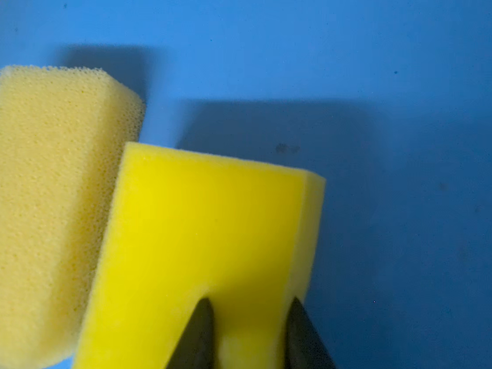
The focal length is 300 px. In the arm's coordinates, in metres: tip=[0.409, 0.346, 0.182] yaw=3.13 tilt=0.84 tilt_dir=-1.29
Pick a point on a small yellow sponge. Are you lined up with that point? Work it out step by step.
Small yellow sponge: pixel (3, 289)
Spot straight below the gripper: (241, 313)
Error right in the picture ≈ -0.093 m
Error up in the picture ≈ 0.005 m
Picture right, in the arm's axes = (cos(yaw), sin(yaw)) = (cos(3.13), sin(3.13)) = (-1.000, 0.012)
Picture up, in the arm's axes = (-sin(yaw), cos(yaw)) = (-0.012, -1.000)
Move = error right × picture right + error up × picture up = -0.093 × (-1.000, 0.012) + 0.005 × (-0.012, -1.000) = (0.093, -0.006) m
New position = tip + move = (0.409, 0.346) + (0.093, -0.006) = (0.502, 0.340) m
Distance to move = √(0.093² + (-0.006)²) = 0.093 m
Lined up (within 0.02 m)? 0.093 ≥ 0.02, so no
